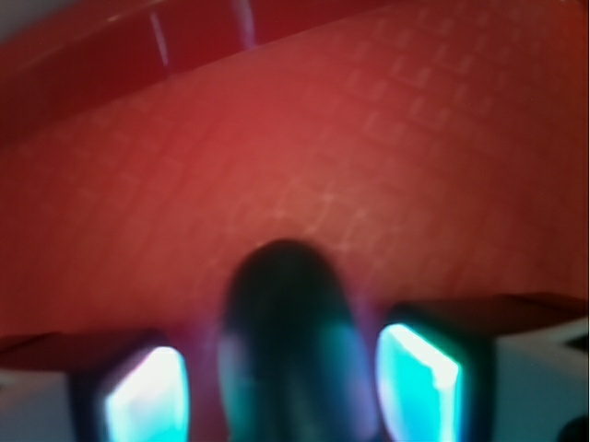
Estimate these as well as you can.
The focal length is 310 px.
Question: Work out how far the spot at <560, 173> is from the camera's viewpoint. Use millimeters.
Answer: Approx. 76mm.

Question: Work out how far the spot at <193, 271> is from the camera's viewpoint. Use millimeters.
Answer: Approx. 77mm.

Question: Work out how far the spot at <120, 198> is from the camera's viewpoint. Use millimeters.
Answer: Approx. 79mm.

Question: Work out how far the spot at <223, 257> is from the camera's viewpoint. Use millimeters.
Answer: Approx. 77mm.

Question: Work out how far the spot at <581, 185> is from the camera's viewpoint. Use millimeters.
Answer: Approx. 75mm.

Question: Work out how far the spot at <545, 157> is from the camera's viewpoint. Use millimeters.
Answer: Approx. 76mm.

